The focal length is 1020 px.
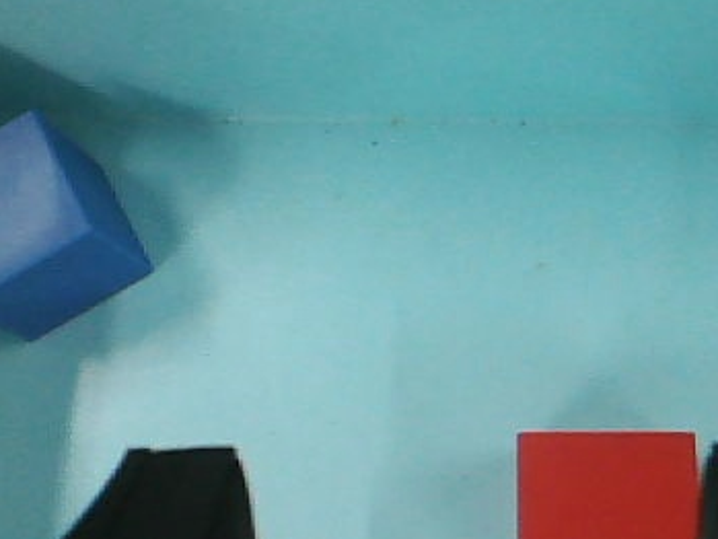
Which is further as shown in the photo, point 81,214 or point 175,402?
point 175,402

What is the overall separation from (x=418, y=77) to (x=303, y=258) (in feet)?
0.180

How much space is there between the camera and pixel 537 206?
25.6cm

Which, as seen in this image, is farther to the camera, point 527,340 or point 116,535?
point 527,340

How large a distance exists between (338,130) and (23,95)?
0.084 m

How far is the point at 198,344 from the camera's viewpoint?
26.2 cm

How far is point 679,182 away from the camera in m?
0.251

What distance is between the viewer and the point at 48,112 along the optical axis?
28.8cm

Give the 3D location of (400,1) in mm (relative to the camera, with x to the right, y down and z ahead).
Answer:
(9, -58, 217)

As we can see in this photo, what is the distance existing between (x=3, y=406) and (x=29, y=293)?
0.121 feet

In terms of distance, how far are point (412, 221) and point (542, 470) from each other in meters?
0.081

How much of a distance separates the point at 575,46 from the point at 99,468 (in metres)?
0.153

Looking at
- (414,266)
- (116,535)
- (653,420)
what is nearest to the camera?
(116,535)

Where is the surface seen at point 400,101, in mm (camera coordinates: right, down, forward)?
(11, -43, 260)

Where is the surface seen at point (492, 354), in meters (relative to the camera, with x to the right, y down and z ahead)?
(0.033, 0.021, 0.248)

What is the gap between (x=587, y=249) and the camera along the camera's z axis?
0.251m

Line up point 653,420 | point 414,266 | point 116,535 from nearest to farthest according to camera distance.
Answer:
1. point 116,535
2. point 653,420
3. point 414,266

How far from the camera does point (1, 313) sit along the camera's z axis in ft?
0.815

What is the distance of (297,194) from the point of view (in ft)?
0.879

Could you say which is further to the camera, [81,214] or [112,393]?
[112,393]

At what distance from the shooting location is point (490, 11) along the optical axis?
0.711ft

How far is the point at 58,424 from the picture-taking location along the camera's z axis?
0.263 metres

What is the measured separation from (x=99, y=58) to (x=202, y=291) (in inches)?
2.48
